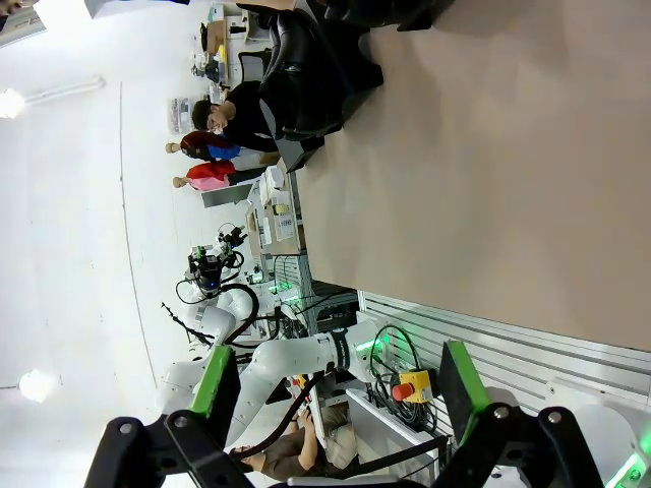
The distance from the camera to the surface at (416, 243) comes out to 1.9 ft.
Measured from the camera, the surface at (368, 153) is 2.3 ft away.
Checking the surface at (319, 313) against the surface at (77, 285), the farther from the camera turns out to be the surface at (77, 285).
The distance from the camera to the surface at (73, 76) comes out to 12.9 ft.
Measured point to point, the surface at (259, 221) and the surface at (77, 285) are 9.0 ft apart.
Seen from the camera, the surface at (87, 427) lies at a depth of 12.2 ft.
